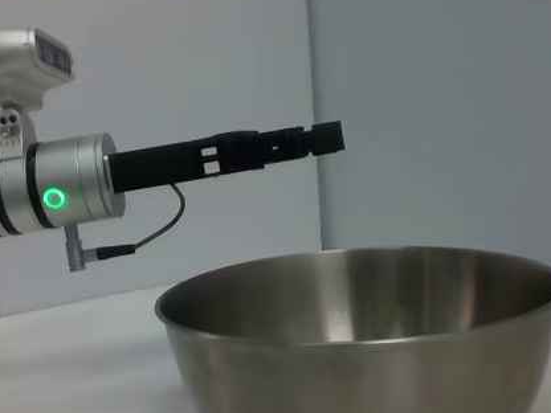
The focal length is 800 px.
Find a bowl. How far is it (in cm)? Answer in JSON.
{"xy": [350, 369], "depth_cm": 34.8}
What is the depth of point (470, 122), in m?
0.785
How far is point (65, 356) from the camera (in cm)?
67.2
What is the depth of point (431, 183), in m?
0.848
